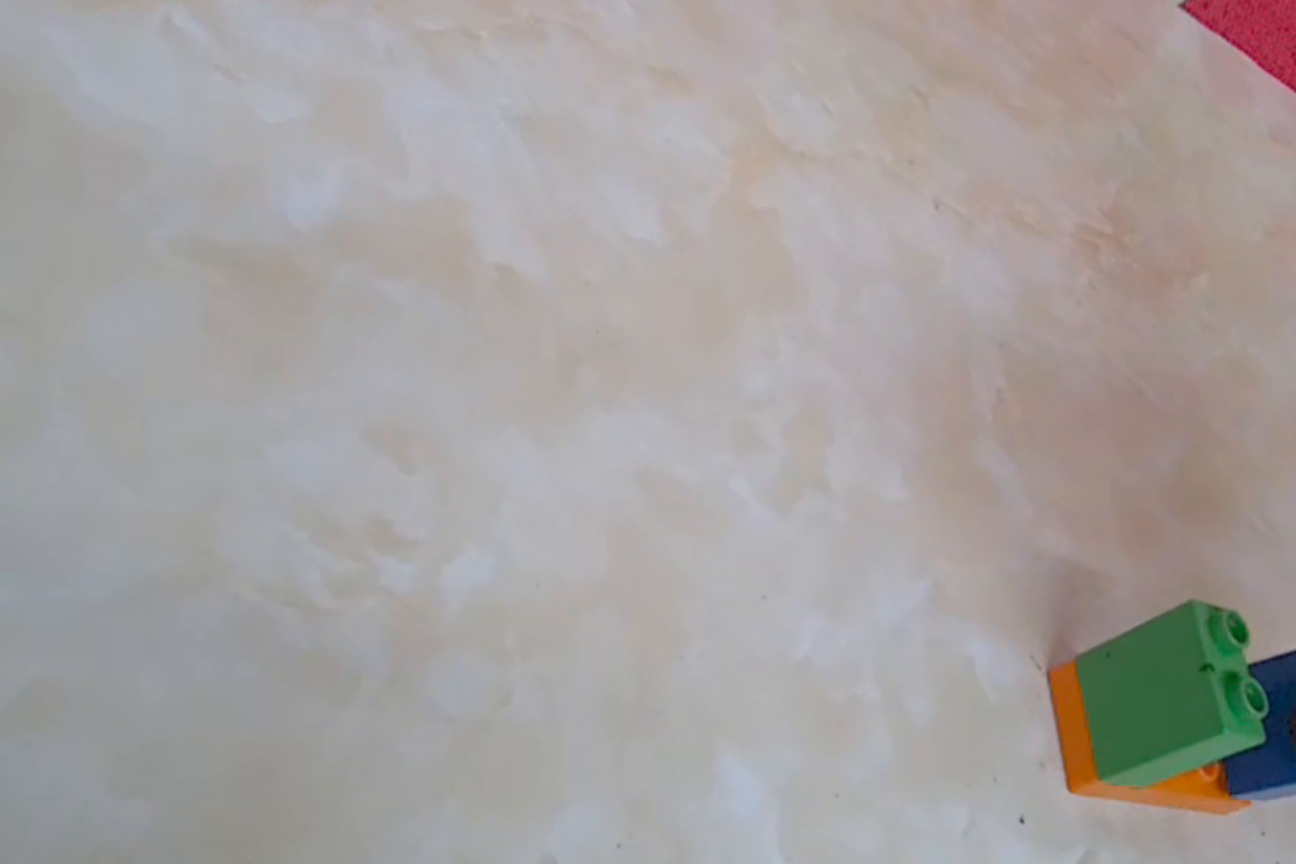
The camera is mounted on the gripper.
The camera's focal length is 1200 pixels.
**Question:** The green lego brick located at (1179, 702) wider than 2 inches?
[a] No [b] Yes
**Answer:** [a] No

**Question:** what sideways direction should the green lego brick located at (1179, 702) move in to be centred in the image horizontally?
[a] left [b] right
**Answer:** [a] left

